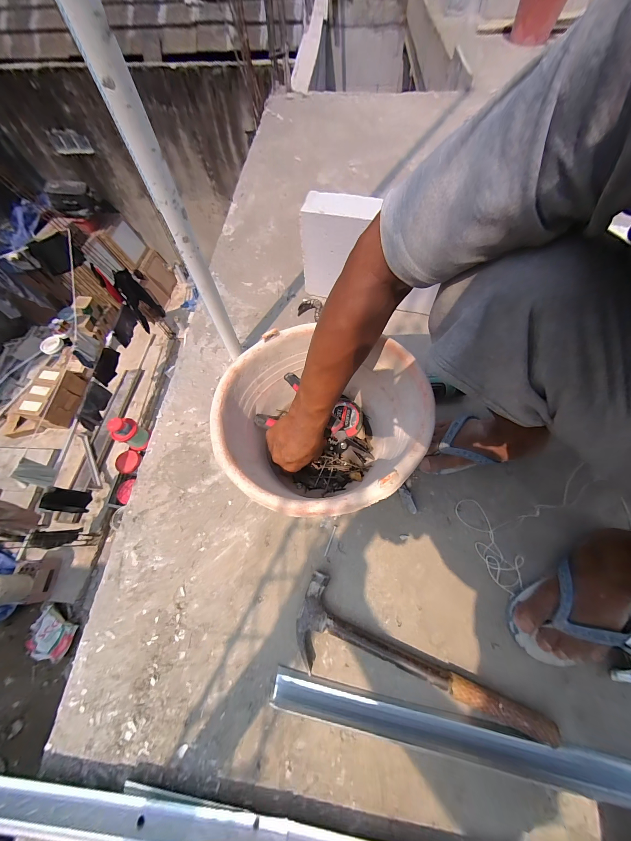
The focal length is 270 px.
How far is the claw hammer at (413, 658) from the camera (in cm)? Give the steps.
Edge pixels: (309, 585), (558, 746)
Real span across the line of sight ≈ 39.7 cm
Apparent span = √((558 - 309)² + (746 - 585)²) = 297 px
Distance = focal length · real span / apparent span = 270 · 39.7 / 297 = 36.1 cm
